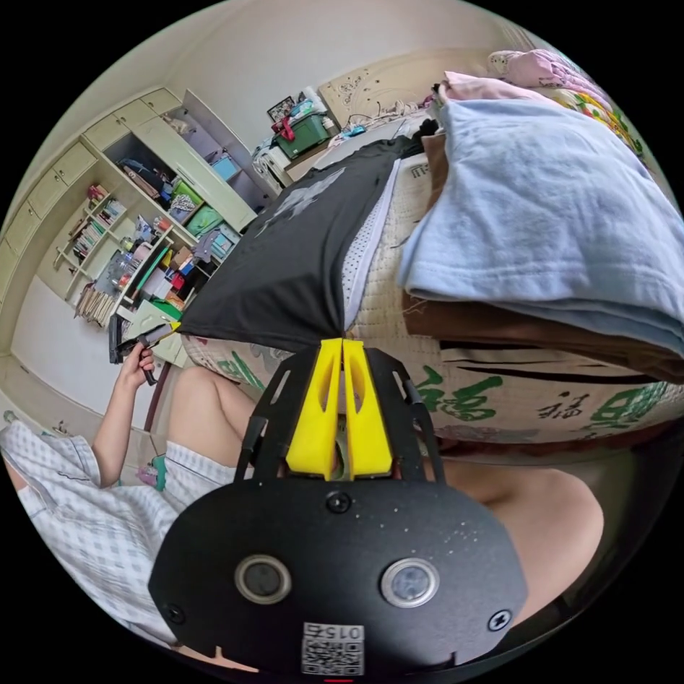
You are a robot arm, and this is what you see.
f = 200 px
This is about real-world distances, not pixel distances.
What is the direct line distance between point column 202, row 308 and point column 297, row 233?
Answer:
They're about 29.9cm apart.
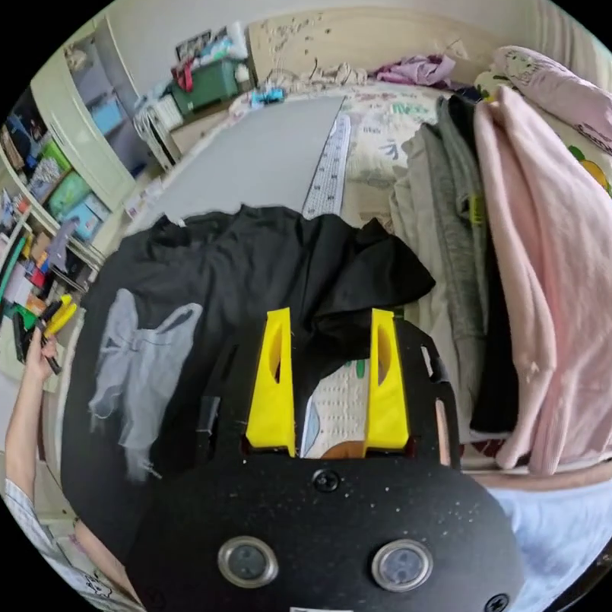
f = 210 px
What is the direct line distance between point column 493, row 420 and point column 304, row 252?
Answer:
They're about 27.7cm apart.
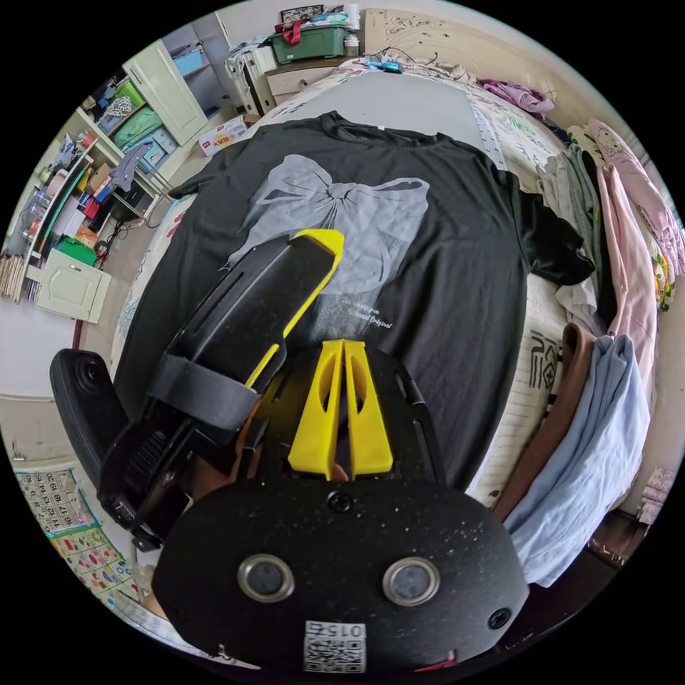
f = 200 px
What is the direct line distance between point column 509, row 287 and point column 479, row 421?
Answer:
They're about 17.5cm apart.
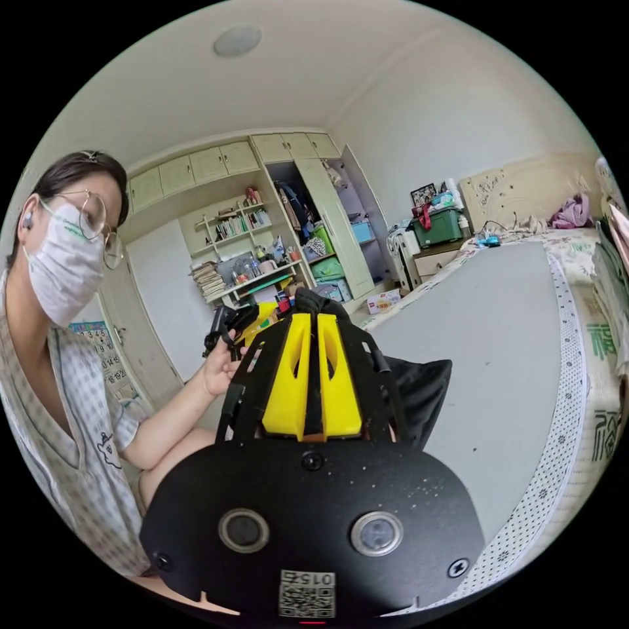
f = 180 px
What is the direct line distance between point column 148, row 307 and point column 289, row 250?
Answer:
They're about 228.3cm apart.
